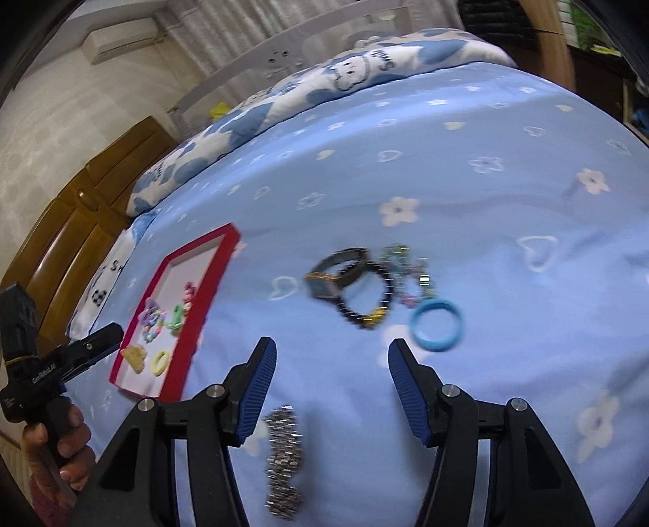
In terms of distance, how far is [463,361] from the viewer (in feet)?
0.434

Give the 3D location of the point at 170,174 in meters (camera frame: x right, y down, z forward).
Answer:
(-0.807, -0.531, 1.004)

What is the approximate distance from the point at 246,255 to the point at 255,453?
25.6 centimetres

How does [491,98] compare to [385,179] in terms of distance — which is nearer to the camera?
[385,179]

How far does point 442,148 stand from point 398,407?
32.8cm

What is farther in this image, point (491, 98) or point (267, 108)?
point (267, 108)

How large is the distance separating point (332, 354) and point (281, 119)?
0.941 metres

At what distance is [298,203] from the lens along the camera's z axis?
14.09 inches

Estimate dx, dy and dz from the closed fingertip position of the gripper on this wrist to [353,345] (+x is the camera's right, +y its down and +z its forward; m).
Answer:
(0.017, 0.013, 0.051)

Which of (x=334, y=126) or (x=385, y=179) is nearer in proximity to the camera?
(x=385, y=179)

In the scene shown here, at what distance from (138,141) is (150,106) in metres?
0.454

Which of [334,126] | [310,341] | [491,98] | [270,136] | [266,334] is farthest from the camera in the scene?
[270,136]

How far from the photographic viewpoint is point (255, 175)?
0.534 meters

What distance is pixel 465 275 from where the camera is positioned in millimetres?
172

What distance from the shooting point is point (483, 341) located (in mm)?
134

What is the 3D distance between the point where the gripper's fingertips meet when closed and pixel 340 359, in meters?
0.053

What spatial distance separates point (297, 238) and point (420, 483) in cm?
27.8

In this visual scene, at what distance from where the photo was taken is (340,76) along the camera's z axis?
0.702 m

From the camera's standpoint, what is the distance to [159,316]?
34.9cm

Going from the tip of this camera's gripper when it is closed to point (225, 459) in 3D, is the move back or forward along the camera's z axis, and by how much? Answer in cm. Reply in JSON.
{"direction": "back", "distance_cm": 8.0}

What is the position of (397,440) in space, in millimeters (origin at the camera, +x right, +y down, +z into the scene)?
(40, 94, 120)

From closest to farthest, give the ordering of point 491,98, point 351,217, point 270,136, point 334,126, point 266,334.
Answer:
point 266,334, point 351,217, point 491,98, point 334,126, point 270,136

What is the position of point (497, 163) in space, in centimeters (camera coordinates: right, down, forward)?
(20.2, -13.8, 22.7)

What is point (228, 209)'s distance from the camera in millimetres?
480

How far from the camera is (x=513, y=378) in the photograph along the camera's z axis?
0.106 m

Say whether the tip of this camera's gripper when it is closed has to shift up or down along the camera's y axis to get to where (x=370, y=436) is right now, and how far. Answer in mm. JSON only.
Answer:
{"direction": "down", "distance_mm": 60}

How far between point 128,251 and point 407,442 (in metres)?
1.140
